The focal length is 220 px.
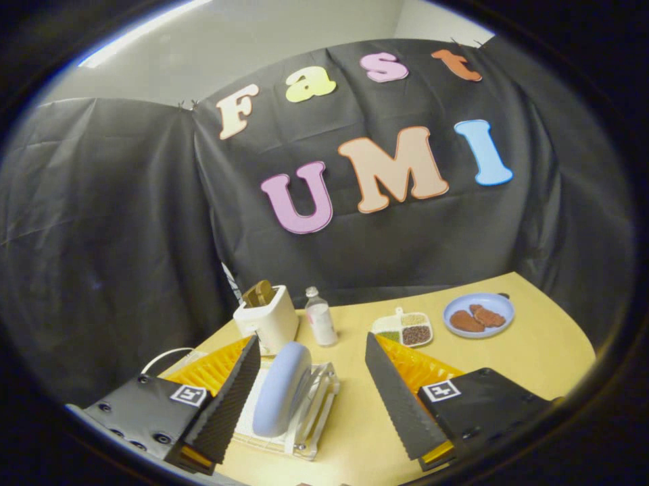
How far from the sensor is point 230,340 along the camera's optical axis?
25.41 inches

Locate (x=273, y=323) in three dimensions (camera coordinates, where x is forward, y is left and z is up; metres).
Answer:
(0.521, 0.130, -0.236)

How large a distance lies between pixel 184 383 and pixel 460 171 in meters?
0.93

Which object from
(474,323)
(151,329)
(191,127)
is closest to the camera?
(474,323)

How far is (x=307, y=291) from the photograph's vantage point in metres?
0.55

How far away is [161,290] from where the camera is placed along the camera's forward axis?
0.66m

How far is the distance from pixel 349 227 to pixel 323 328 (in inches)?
19.02

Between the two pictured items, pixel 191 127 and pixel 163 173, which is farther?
pixel 191 127

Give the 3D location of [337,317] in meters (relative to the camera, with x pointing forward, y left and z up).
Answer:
(0.704, -0.044, -0.287)

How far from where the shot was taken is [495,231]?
0.66m

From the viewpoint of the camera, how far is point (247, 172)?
92.4 centimetres

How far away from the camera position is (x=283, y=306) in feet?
1.99

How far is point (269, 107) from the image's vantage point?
0.82 m

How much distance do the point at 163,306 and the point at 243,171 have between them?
75.6cm

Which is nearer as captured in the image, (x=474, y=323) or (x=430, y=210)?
(x=474, y=323)

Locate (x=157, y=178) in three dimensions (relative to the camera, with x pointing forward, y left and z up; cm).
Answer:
(71.3, 71.4, 33.1)

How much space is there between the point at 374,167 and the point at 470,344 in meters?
0.74

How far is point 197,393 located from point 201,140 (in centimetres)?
124.3

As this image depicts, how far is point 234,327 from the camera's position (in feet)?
2.45

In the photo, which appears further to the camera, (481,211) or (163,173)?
(163,173)

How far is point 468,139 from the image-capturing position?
630 mm

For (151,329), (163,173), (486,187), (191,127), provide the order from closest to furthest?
(151,329) → (486,187) → (163,173) → (191,127)

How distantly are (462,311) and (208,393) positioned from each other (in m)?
0.64
